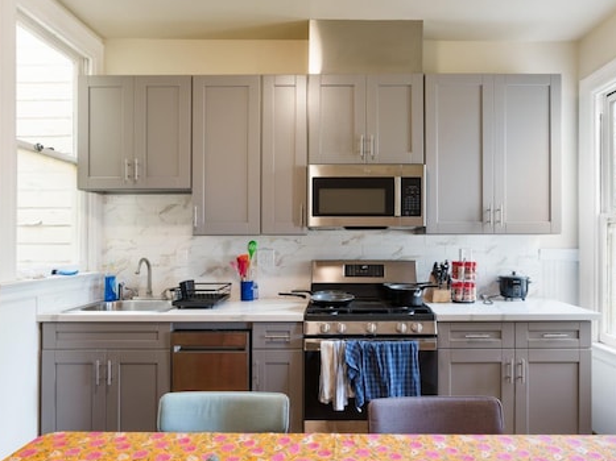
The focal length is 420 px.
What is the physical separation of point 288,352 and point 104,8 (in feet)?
7.67

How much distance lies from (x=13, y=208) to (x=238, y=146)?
120 centimetres

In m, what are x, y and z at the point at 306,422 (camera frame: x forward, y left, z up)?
(2.30, 0.00, -1.05)

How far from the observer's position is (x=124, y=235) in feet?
9.93

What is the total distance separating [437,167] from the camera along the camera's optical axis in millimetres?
2580

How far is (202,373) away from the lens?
2.34m

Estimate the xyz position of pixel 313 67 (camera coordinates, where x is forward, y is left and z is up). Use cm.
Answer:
(268, -4, 103)

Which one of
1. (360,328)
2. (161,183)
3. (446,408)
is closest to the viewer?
(446,408)

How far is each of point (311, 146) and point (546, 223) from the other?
1.56 m

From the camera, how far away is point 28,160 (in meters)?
2.47

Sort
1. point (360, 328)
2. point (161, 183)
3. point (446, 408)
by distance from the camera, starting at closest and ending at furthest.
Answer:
point (446, 408)
point (360, 328)
point (161, 183)

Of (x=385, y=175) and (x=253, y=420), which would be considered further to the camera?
(x=385, y=175)

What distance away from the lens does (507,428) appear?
7.38 feet

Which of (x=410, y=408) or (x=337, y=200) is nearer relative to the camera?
(x=410, y=408)

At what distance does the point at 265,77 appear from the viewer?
2662 millimetres

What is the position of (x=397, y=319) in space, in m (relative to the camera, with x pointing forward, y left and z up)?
(2.29, -0.50, -0.49)

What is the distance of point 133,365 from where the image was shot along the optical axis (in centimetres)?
240

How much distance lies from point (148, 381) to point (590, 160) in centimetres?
306

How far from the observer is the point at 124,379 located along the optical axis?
2398mm

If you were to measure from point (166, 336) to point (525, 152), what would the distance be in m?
2.42

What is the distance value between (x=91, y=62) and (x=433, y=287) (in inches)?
108

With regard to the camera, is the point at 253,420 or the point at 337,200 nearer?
the point at 253,420

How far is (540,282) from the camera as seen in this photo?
284cm
